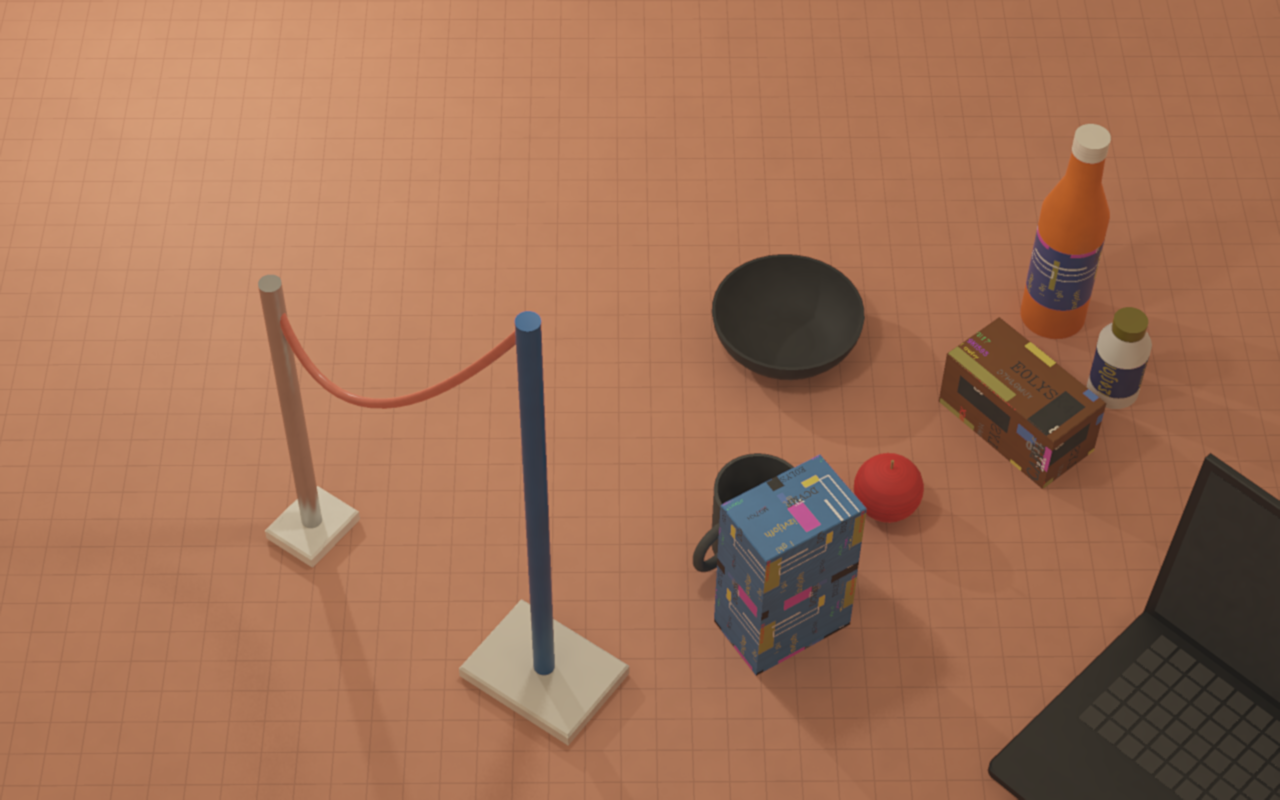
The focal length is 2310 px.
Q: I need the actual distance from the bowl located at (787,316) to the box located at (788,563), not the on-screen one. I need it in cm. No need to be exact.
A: 40 centimetres
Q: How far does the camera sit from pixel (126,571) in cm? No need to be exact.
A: 195 centimetres
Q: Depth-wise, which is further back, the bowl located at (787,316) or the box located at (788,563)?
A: the bowl
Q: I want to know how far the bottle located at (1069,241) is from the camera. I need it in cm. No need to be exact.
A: 202 centimetres
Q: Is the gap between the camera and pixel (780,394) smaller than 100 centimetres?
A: no
